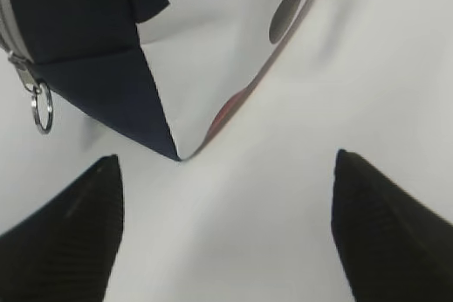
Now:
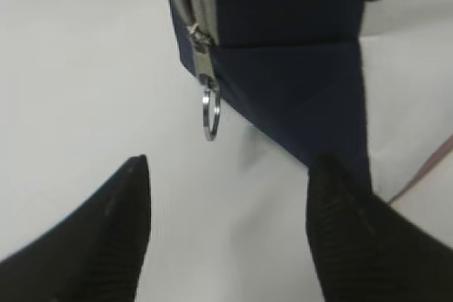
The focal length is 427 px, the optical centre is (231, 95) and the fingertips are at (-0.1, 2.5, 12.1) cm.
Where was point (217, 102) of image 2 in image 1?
[49, 102]
